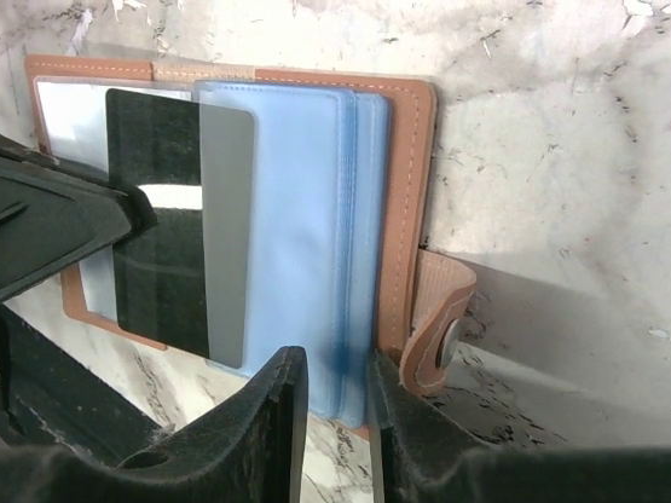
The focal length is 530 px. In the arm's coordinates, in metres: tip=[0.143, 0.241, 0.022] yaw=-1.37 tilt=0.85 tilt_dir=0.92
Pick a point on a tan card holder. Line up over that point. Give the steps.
Tan card holder: pixel (427, 283)
Where the gripper would land: (342, 356)
Error right in the picture ≈ 0.024 m
Error up in the picture ≈ 0.024 m
Picture right, in the arm's axes = (cos(yaw), sin(yaw)) = (cos(-1.37), sin(-1.37)) = (0.199, -0.980)
Picture up, in the arm's axes = (-sin(yaw), cos(yaw)) = (0.980, 0.199)
Move = error right × picture right + error up × picture up = 0.024 × (0.199, -0.980) + 0.024 × (0.980, 0.199) = (0.028, -0.019) m
Target = tip + move = (0.143, 0.241) + (0.028, -0.019) = (0.171, 0.222) m
Distance to move = √(0.028² + (-0.019)²) = 0.034 m
Lined up before moving (within 0.02 m)? 0.034 ≥ 0.02, so no
